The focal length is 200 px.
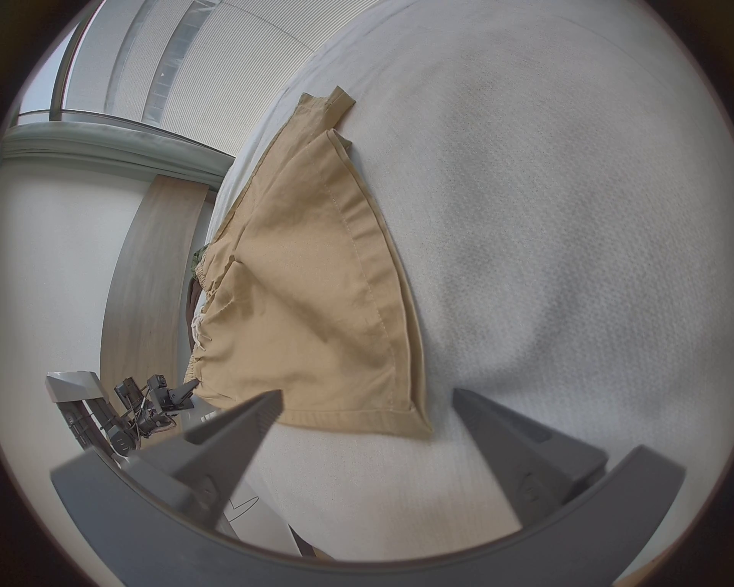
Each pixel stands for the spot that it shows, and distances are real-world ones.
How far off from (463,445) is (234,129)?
152.1cm

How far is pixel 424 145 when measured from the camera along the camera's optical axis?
9.8 cm

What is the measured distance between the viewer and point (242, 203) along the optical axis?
14.20 inches

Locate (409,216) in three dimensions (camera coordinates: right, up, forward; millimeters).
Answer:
(23, 42, 102)

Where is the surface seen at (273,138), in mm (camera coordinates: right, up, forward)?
(-194, 321, 322)

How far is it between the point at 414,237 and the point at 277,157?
32.1 cm

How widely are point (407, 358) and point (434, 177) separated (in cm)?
9.4

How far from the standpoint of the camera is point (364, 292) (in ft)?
0.364

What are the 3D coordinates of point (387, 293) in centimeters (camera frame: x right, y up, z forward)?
(1.1, 0.0, 10.3)

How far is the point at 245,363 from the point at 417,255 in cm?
22.4

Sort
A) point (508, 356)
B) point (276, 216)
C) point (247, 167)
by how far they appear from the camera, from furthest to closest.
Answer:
point (247, 167) > point (276, 216) > point (508, 356)

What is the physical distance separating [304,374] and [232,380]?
6.25 inches

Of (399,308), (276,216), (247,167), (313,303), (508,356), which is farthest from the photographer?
(247,167)

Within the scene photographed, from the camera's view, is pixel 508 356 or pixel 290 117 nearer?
pixel 508 356

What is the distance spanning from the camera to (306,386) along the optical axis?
0.462 ft

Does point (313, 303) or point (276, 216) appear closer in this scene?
point (313, 303)

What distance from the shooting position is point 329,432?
0.123 metres

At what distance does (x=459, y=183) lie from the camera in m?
0.084

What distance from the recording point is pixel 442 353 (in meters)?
0.082

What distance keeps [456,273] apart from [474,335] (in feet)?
0.090

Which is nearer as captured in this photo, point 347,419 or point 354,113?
point 347,419

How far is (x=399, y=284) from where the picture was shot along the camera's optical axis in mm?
100

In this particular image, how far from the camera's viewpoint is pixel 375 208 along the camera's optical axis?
117mm
